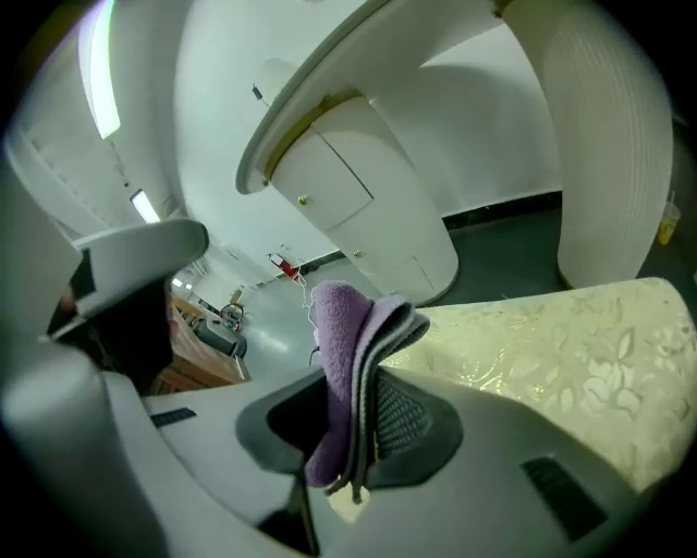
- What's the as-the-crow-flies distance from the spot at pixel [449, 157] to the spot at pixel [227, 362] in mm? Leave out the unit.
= 2237
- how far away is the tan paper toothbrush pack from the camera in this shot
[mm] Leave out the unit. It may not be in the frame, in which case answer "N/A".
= N/A
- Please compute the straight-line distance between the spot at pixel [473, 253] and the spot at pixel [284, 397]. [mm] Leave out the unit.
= 840
